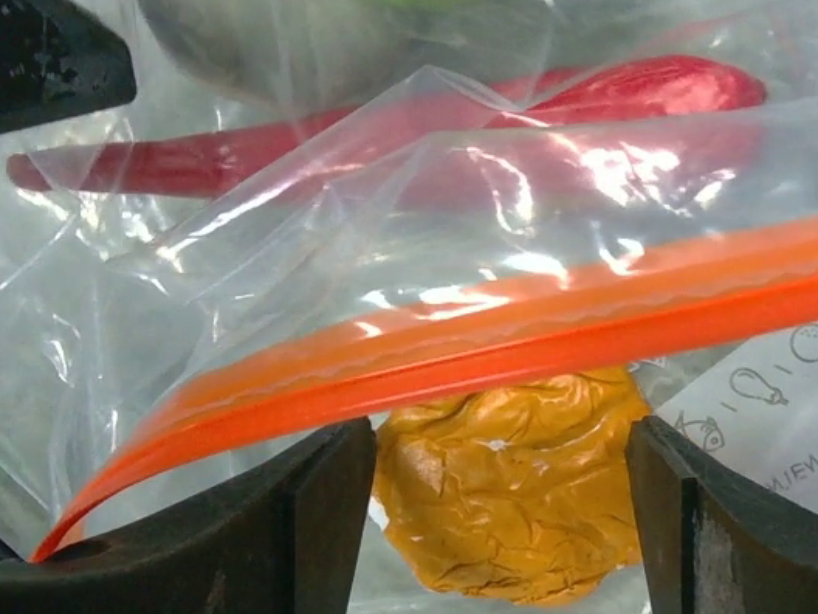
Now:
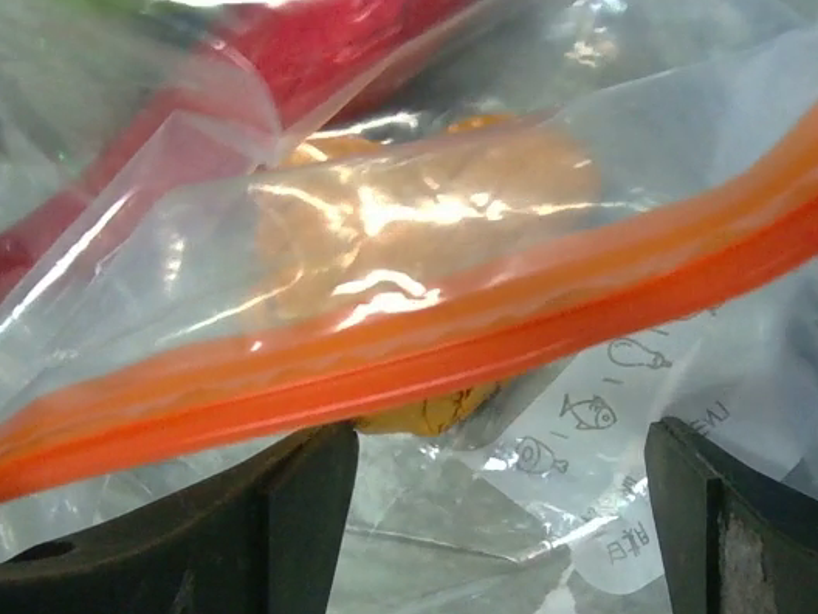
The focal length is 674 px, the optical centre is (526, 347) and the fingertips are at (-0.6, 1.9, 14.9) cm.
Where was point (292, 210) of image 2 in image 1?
[483, 173]
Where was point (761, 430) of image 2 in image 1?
out of view
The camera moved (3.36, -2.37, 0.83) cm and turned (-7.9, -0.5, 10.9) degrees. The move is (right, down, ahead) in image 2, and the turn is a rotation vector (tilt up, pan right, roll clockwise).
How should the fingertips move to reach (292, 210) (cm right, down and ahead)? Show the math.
Same point in image 1: (483, 173)
Lens distortion: small
With the camera's turn undone = (483, 173) rotated by (7.9, 0.5, -10.9) degrees = (444, 82)
Parallax in x = 444 - 292 = 152 px
Pixels from centre = 444 - 526 = -82 px
Depth = (focal length * move right - pixels from centre * move ahead) / parallax = (674 * 3.36 - (-82) * 0.83) / 152 = (2264.64 - (-68.06)) / 152 = 2332.7 / 152 = 15.3 cm
Right of the camera = (x - centre x) * depth / focal length = (292 - 526) * 15.3 / 674 = -5.3 cm
Down from the camera = (y - centre y) * depth / focal length = (210 - 347) * 15.3 / 674 = -3.1 cm
From the fingertips = (right, down, depth) - fingertips = (-5.3, -3.1, 15.3) - (-0.6, 1.9, 14.9) = (-4.7, -5.0, 0.4) cm
Between the fingers? no
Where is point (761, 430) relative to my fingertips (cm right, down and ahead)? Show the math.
Same point in image 1: out of view, so can't triangulate
Depth ≈ 14.6 cm
Right of the camera = (x - centre x) * depth / focal length = (761 - 526) * 14.6 / 674 = 5.1 cm
Down from the camera = (y - centre y) * depth / focal length = (430 - 347) * 14.6 / 674 = 1.8 cm
From the fingertips = (right, down, depth) - fingertips = (5.1, 1.8, 14.6) - (-0.6, 1.9, 14.9) = (5.7, -0.1, -0.3) cm
Between the fingers? no
